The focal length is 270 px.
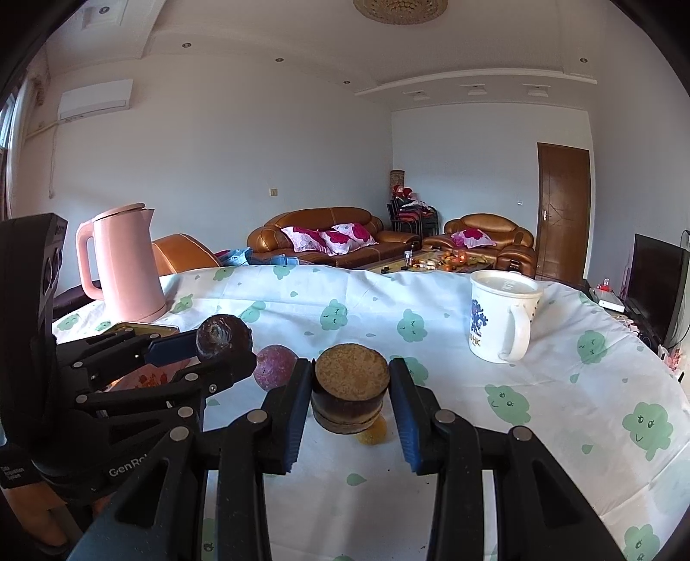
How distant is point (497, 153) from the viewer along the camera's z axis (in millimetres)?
3168

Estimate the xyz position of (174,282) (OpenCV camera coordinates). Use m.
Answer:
(-0.397, -0.034, 0.509)

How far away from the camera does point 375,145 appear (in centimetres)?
395.2

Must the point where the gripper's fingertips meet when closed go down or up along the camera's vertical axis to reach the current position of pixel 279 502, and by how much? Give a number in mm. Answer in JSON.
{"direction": "down", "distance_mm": 104}

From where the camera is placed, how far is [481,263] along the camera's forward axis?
2.104 meters

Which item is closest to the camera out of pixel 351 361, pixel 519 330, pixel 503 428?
pixel 351 361

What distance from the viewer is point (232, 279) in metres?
0.485

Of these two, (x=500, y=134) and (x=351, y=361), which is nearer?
(x=351, y=361)

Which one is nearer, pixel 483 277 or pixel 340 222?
pixel 483 277

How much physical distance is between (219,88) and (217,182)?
3.743 ft

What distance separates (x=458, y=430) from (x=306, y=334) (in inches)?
12.24

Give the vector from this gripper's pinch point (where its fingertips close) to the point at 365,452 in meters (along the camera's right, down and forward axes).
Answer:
(0.012, 0.085, 0.053)

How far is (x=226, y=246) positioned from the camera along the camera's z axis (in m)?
2.561

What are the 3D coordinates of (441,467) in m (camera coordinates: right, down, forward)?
(0.027, 0.049, 0.062)

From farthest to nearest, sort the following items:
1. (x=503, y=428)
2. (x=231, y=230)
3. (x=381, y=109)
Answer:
(x=381, y=109) > (x=231, y=230) > (x=503, y=428)

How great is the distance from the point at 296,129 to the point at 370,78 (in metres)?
1.420

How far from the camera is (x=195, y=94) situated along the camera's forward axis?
177.5 cm

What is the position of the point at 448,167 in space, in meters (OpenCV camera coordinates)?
(1.646, -2.130, 3.748)

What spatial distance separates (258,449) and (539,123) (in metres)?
4.659

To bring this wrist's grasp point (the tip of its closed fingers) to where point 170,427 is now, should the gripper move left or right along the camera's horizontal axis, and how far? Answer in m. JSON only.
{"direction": "left", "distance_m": 0.068}

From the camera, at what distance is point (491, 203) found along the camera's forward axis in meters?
3.484

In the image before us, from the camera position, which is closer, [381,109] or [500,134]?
[500,134]

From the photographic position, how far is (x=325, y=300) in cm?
43.8

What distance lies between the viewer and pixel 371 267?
256.3cm

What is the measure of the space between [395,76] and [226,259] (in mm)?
3507

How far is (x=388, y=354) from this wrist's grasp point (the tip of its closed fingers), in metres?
0.197
